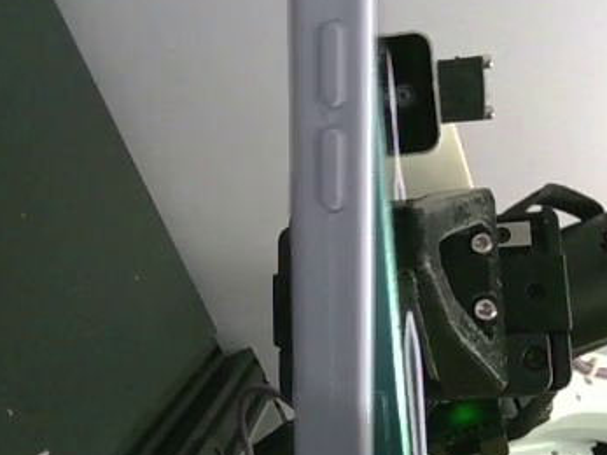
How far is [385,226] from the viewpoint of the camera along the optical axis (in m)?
0.10

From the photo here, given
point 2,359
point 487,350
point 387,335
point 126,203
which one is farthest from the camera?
point 126,203

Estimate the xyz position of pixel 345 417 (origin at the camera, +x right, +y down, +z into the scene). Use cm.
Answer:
(0.6, 2.7, 9.5)

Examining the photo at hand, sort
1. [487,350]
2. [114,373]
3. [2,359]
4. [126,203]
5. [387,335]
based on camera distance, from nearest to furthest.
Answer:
[387,335] → [487,350] → [2,359] → [114,373] → [126,203]

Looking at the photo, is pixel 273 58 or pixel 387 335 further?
pixel 273 58

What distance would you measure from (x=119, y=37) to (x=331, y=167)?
2.381 feet

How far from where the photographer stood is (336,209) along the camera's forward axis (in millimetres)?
94

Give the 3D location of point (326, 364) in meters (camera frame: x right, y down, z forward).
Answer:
(0.003, 0.019, 0.095)

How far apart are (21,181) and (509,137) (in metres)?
0.47

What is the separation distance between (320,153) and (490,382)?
4.99 inches

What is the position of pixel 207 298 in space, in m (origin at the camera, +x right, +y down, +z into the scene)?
(-0.109, 0.082, 0.796)

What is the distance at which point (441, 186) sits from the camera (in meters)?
0.25

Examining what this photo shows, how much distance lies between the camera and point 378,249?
0.314ft

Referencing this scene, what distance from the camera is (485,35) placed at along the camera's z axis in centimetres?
71.0

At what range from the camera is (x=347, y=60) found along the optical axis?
0.09 metres

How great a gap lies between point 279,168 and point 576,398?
17.36 inches

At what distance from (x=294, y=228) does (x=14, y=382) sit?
365mm

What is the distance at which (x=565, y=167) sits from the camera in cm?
71.9

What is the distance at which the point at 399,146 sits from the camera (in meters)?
0.24

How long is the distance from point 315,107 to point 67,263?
1.501ft

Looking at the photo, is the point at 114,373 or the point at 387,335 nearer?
the point at 387,335

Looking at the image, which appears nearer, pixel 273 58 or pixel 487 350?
pixel 487 350

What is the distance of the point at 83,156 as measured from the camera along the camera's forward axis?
614 millimetres
